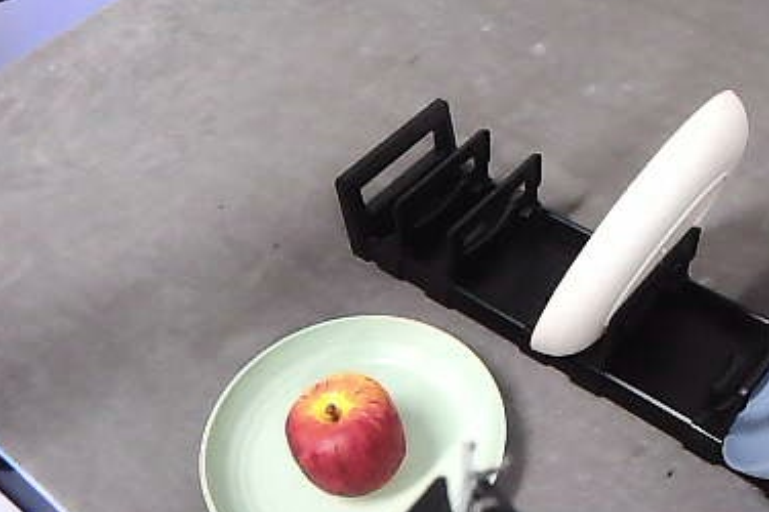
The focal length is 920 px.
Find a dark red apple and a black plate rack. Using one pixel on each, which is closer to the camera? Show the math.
Dark red apple: pixel (345, 429), depth ≈ 54.7 cm
Black plate rack: pixel (681, 357), depth ≈ 63.7 cm
Depths: 54.7 < 63.7
Closer to the camera: dark red apple
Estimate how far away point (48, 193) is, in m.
0.80
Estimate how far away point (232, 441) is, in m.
0.61
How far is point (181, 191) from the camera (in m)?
0.79
